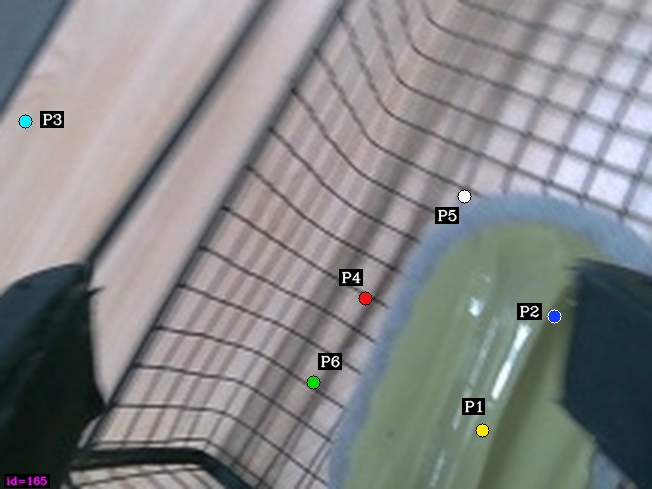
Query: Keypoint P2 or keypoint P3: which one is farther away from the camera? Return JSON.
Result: {"value": "keypoint P3"}
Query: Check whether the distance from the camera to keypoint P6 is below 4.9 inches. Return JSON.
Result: {"value": false}
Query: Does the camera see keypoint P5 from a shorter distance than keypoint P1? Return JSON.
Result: {"value": false}
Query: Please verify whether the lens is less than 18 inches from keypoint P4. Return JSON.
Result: {"value": true}
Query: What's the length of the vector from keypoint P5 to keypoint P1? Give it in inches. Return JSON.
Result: {"value_in": 3.7}
